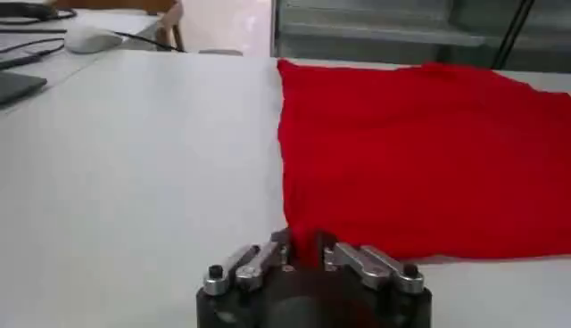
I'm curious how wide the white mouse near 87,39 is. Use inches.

My estimate is 2.1 inches.

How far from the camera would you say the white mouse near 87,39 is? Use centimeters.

Close to 55.6 centimeters.

